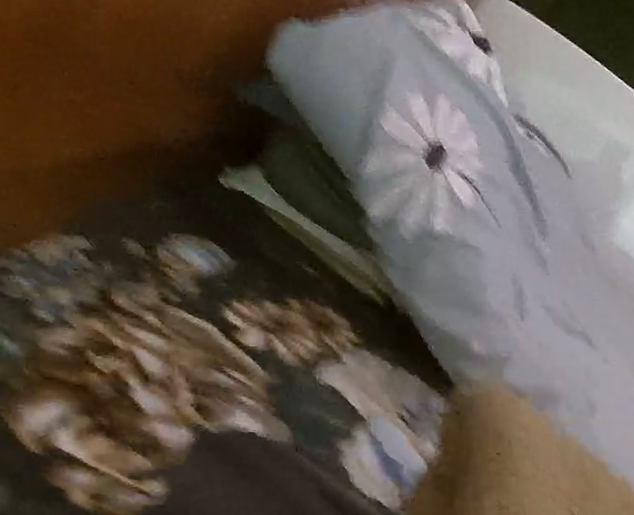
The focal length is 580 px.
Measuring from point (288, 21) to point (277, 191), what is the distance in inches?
7.83

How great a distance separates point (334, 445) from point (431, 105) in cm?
34.1

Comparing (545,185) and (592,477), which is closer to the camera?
(592,477)

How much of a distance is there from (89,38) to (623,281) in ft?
5.715

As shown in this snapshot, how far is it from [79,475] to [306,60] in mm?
401

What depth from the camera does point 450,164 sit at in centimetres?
54.7

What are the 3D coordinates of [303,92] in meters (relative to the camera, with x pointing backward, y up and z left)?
(-0.528, 0.157, 0.014)

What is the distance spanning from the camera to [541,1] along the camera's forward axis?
5.118 ft

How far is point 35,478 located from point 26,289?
0.556ft

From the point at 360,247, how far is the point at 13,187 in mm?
369

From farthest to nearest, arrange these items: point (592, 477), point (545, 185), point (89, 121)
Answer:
point (545, 185)
point (89, 121)
point (592, 477)

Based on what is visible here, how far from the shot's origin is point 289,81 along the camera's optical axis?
1.744ft

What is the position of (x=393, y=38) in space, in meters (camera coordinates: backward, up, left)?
(-0.558, 0.229, -0.072)

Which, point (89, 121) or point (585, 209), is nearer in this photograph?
point (89, 121)

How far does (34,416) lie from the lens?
31.2 centimetres

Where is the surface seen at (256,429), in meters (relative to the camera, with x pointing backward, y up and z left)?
(-0.404, -0.124, 0.045)

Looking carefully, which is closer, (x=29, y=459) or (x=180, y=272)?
(x=29, y=459)

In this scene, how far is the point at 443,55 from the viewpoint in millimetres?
615

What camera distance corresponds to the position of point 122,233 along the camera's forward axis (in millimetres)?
521

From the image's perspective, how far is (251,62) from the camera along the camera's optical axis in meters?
0.574

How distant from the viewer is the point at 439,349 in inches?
22.08

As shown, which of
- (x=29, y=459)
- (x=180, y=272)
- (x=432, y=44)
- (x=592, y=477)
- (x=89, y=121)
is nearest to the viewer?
(x=592, y=477)

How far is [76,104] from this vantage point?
39.7 centimetres
